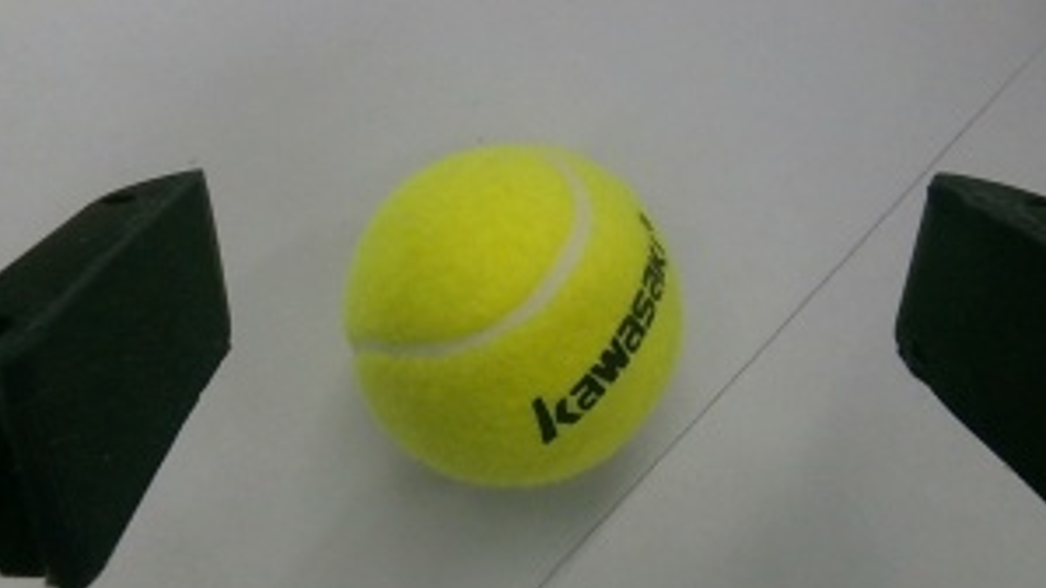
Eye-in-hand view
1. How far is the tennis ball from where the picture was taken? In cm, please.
12.3 cm
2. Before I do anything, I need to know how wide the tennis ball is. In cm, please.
6.0 cm
